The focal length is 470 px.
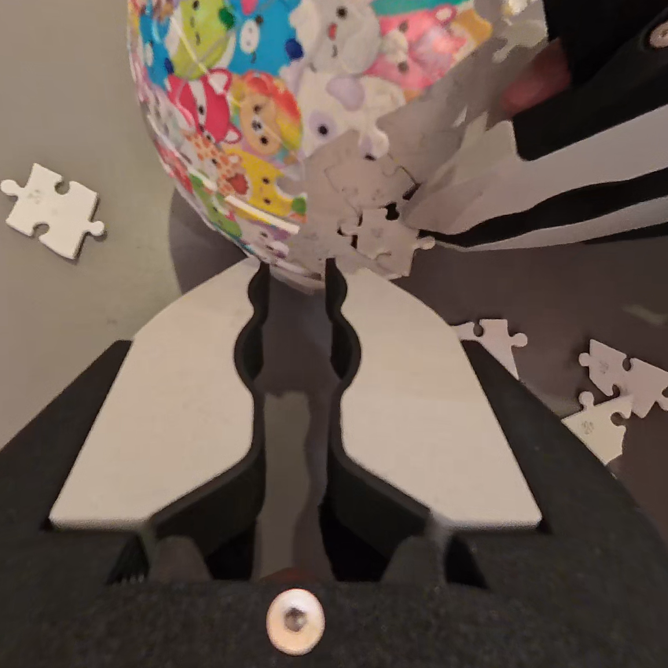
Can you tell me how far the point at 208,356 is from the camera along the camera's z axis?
3.52 inches

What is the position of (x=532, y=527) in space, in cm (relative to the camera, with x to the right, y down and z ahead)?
(2.6, 2.5, 6.7)

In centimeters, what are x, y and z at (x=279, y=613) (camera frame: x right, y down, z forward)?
(-0.6, 3.0, 5.3)

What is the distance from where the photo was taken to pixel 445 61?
76 millimetres

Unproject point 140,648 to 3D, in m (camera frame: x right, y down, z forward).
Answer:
(-0.020, 0.031, 0.049)

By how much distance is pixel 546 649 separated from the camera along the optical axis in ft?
0.169

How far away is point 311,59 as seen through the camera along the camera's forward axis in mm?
77

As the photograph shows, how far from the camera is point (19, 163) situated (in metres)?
0.167

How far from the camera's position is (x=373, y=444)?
7.5cm

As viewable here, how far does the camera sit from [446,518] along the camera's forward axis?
0.066 meters

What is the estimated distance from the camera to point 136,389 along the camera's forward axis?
0.081m

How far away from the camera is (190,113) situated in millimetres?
91
